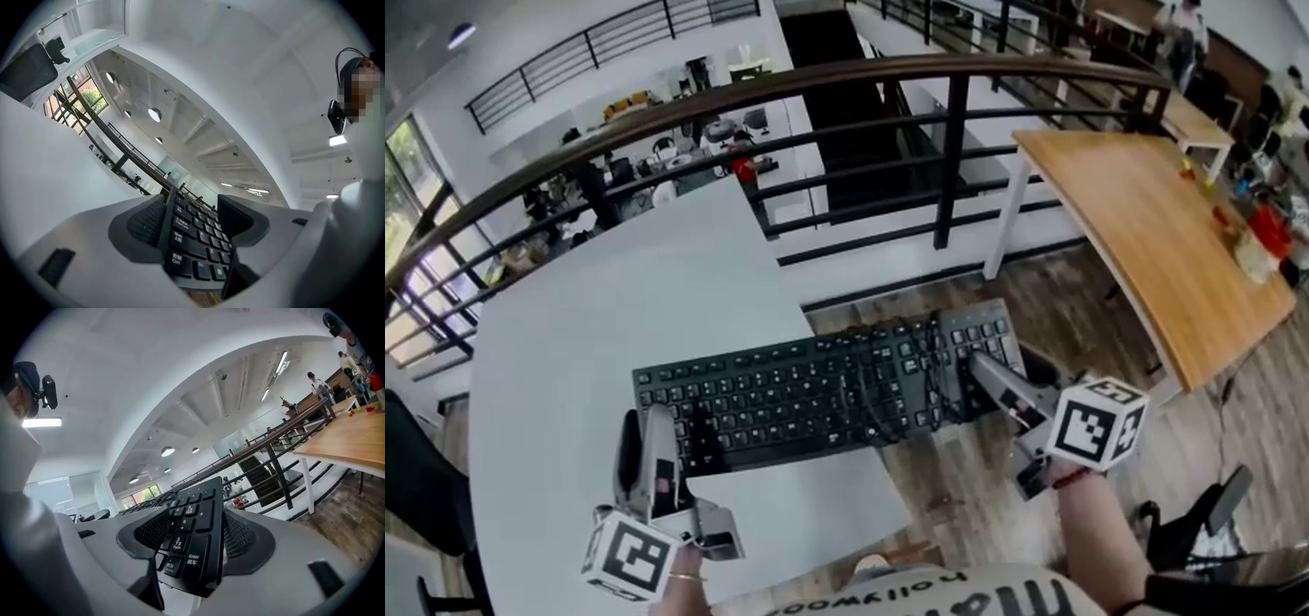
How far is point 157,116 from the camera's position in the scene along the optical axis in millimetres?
2587

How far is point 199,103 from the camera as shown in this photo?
4.239ft

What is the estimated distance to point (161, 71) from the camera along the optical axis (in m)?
1.101

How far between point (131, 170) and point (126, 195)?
6.143m

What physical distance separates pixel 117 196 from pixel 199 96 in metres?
1.442

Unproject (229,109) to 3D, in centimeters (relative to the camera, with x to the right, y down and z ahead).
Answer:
(59.7, -71.6, 132.9)

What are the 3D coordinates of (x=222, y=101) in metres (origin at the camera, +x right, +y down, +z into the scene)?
(0.489, -0.842, 1.311)

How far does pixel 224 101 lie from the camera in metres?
1.324

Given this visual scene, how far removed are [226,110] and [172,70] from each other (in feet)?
3.501

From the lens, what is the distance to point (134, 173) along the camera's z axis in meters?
5.534

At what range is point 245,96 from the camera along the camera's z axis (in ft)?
4.770

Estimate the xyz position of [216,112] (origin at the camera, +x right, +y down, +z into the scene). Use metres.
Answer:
(0.350, -0.613, 1.258)

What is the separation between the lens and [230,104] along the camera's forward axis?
135.7 cm

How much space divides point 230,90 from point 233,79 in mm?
352

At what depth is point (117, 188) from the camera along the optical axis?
54.1cm

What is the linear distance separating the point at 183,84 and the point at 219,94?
23.18 inches

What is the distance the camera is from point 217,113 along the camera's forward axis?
126.3 cm

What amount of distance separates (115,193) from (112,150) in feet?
21.731
